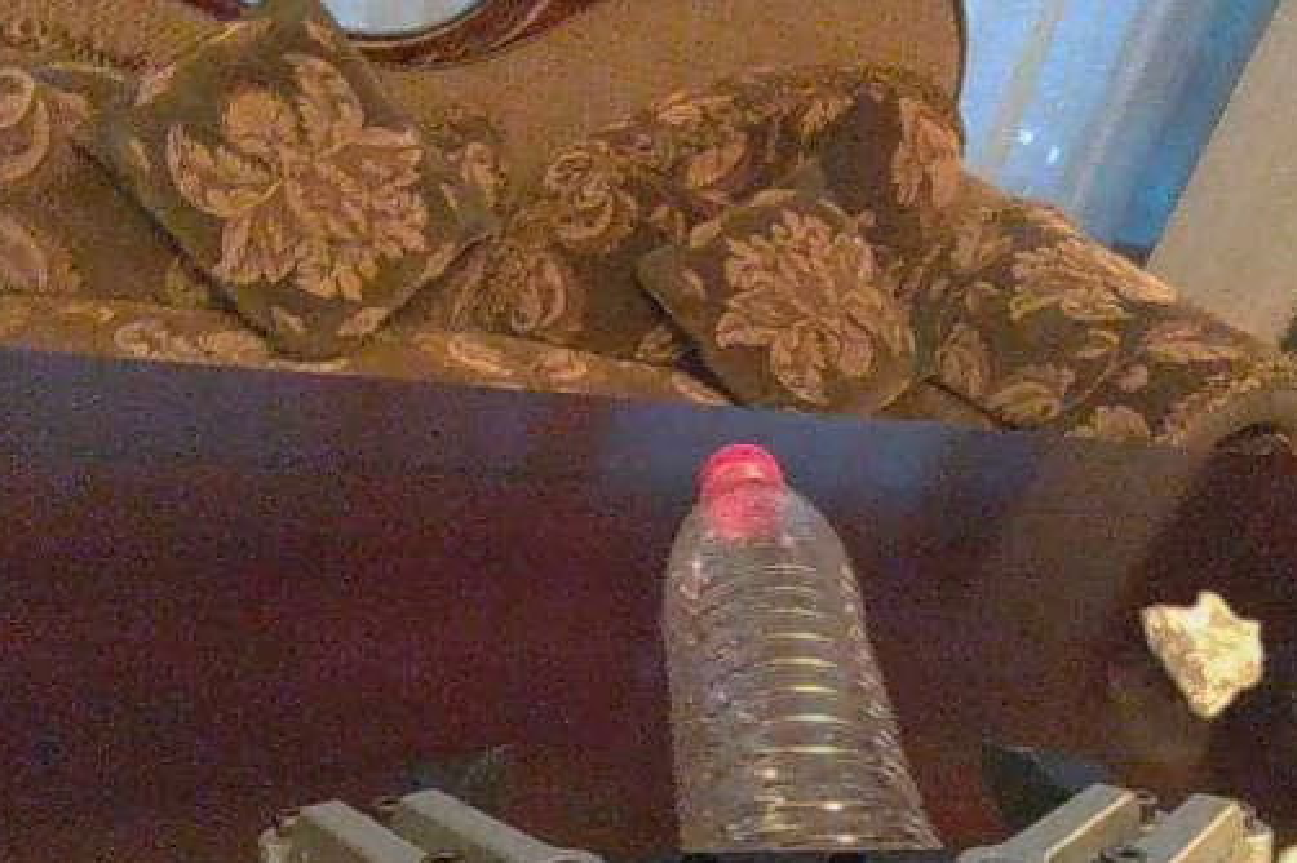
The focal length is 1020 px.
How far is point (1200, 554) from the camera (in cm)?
55.1
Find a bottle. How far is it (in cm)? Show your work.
Location: (771, 686)
Opposite edges: (669, 700), (865, 637)
Size in pixels = sqrt((865 - 669)**2 + (700 - 637)**2) = 206 px
Physical size ~ 5.7 cm
Depth = focal length * physical size / size in pixels = 1020 * 5.7 / 206 = 28.2 cm
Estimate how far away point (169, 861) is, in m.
0.238
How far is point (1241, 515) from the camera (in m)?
0.617
